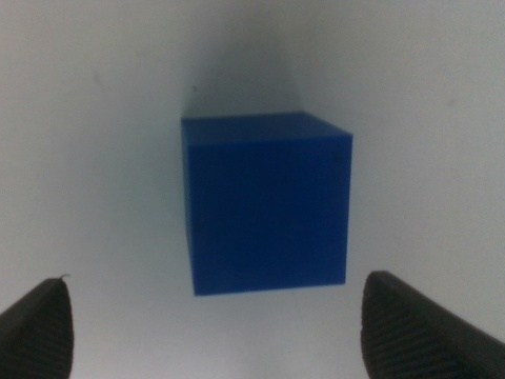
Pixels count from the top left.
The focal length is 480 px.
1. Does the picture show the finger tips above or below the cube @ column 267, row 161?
below
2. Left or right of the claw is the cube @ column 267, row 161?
right
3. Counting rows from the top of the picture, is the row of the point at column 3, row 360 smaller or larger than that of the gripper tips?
larger
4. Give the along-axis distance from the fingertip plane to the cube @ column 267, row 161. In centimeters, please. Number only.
3.6
